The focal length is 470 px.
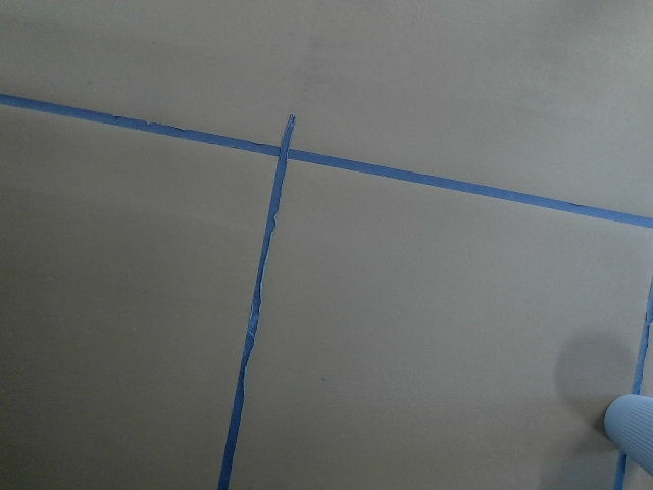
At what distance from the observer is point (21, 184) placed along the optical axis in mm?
452

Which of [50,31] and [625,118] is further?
[625,118]

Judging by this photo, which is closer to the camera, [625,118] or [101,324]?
[101,324]

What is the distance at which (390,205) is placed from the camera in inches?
18.66

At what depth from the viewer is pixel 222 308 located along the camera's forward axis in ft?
1.52

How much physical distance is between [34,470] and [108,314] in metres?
0.16

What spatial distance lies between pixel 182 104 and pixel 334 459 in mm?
379

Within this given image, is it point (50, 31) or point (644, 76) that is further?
point (644, 76)

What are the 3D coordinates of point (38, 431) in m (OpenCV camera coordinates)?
(-0.276, 0.176, 0.452)

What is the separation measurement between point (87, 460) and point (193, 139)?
1.070 feet

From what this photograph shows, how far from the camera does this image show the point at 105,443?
1.494 ft

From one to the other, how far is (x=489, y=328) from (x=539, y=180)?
0.16m

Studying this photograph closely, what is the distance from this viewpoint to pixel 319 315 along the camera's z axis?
1.538 feet

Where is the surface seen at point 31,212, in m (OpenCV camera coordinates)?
(-0.283, -0.033, 0.453)

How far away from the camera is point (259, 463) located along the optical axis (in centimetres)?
46.4

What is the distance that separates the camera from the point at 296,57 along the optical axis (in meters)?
0.47

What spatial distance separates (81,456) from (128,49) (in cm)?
39.5

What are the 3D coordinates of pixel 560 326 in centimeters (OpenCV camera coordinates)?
(23.8, 8.0, 48.3)

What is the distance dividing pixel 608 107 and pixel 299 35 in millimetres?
325

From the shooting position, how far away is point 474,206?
1.571ft

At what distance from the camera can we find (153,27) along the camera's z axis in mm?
461
